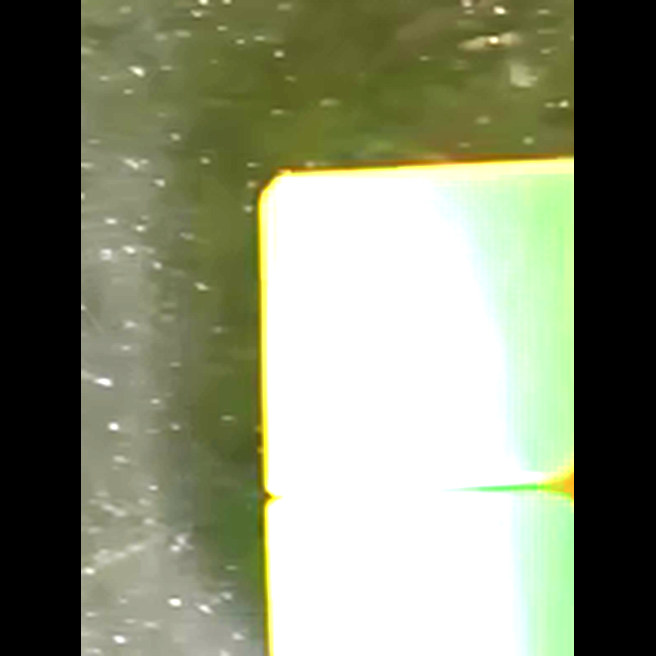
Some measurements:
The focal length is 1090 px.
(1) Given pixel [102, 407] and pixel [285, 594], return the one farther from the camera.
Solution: Pixel [102, 407]
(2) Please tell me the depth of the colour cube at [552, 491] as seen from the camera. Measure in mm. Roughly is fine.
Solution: About 82 mm
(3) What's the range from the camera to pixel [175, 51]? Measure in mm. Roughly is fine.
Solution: About 146 mm
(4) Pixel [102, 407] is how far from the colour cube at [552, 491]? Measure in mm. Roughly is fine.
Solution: About 71 mm
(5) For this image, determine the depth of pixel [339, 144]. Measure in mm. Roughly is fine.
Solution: About 143 mm
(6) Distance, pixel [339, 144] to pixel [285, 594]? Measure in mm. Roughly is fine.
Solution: About 75 mm
